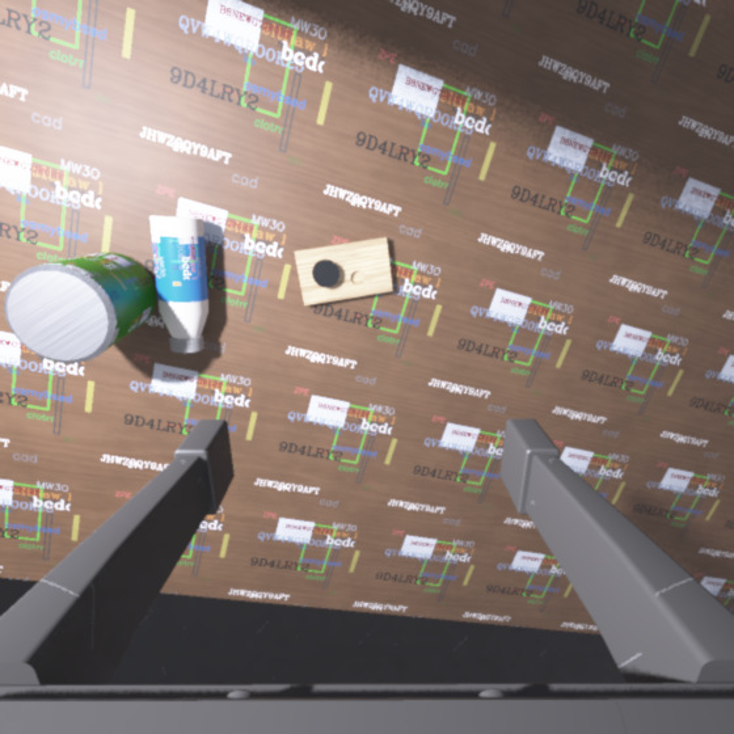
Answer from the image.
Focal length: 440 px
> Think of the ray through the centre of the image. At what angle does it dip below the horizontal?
69 deg
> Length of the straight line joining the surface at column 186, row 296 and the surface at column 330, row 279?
132 mm
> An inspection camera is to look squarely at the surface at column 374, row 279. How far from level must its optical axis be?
90 deg
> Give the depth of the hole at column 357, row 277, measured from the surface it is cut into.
5 mm
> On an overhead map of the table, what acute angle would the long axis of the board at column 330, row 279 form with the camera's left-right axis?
8 deg
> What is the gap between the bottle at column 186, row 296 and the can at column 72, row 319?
7 mm
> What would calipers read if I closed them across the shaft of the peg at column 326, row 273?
26 mm
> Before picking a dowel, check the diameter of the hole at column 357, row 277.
14 mm
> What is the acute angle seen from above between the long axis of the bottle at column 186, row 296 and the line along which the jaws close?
87 deg
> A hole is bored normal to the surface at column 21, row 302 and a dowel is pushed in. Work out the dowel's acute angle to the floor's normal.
0 deg
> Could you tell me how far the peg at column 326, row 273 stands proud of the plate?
9 mm
